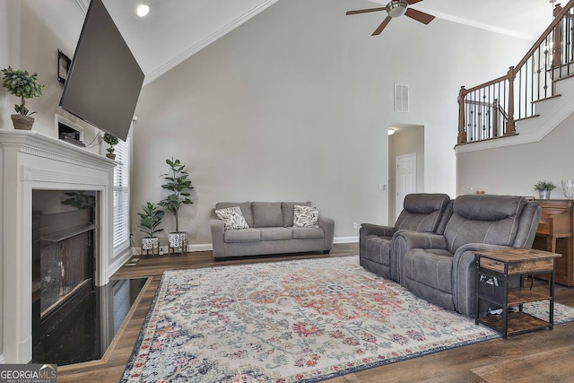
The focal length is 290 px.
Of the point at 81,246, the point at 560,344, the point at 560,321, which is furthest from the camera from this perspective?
the point at 81,246

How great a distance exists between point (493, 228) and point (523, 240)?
0.26 metres

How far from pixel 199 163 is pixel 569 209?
5274mm

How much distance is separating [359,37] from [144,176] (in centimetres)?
516

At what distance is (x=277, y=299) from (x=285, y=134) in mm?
3632

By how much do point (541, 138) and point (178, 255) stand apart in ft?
19.0

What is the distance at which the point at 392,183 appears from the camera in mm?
7820

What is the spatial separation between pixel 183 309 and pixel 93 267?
1.43 meters

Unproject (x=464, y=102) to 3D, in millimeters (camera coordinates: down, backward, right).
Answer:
(-1775, -5746, 3541)

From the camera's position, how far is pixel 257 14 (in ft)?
18.0

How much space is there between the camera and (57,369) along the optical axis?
5.74ft

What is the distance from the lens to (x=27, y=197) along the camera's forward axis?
6.07 feet

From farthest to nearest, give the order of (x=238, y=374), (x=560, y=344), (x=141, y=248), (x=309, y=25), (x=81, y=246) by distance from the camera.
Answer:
1. (x=309, y=25)
2. (x=141, y=248)
3. (x=81, y=246)
4. (x=560, y=344)
5. (x=238, y=374)

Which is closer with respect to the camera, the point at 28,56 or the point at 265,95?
the point at 28,56

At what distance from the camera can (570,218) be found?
3291mm

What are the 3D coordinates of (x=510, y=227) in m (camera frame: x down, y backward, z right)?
(0.33, -2.62, 2.04)

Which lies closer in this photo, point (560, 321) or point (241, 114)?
point (560, 321)

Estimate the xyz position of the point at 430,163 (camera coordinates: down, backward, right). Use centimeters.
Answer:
(-65, -670, 334)

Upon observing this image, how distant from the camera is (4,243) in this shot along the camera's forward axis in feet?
5.69

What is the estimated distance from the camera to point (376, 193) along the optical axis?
6301mm

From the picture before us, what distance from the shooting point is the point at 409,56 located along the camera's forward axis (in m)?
6.53

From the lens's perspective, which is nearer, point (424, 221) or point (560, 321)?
point (560, 321)

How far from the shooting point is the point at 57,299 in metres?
2.50
